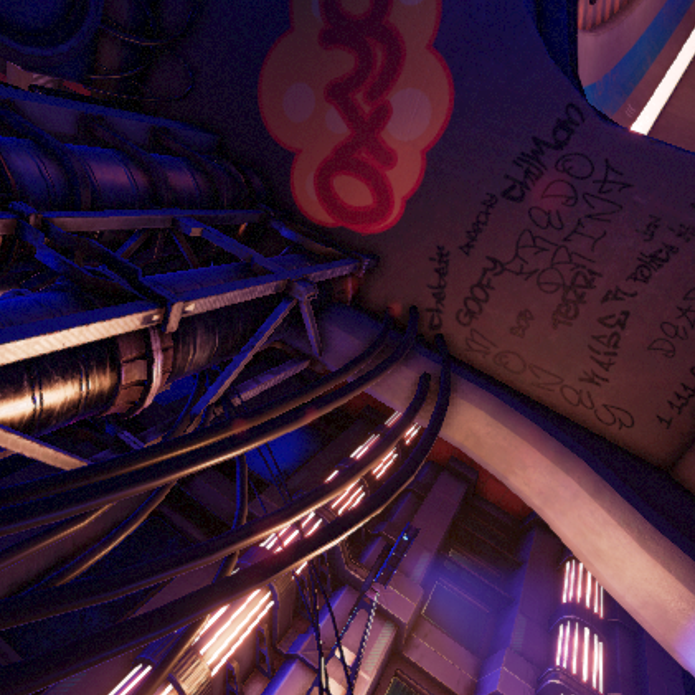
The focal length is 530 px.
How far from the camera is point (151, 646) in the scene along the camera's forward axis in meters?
5.90

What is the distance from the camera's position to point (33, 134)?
6861 millimetres

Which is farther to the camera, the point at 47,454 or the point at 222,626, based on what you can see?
the point at 222,626

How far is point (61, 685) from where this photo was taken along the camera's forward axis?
18.6 feet

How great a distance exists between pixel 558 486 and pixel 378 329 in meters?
3.81

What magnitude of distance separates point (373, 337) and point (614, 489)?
14.1ft

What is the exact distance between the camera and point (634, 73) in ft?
85.5

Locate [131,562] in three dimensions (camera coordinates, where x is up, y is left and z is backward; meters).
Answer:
(-3.39, 3.42, -8.13)

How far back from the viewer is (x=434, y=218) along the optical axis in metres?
9.91

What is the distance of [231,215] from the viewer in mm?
9270

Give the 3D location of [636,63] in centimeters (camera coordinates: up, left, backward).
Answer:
(1377, -1398, -2656)

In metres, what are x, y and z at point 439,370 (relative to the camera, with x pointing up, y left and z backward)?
(-0.40, -1.54, -8.94)

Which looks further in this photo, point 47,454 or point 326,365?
point 326,365

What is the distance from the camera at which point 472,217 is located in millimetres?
9619

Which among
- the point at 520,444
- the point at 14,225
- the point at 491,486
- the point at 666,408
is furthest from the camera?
the point at 491,486

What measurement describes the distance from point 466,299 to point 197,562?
7325 millimetres

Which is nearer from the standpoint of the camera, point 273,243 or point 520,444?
point 520,444

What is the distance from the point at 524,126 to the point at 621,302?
11.0 feet

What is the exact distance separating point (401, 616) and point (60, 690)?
476cm

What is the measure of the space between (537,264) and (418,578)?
19.2 ft

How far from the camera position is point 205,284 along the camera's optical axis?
6851 millimetres

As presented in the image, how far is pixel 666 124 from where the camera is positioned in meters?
24.6

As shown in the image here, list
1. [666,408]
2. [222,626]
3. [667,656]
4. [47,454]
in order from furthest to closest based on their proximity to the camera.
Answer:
[667,656] > [666,408] > [222,626] > [47,454]
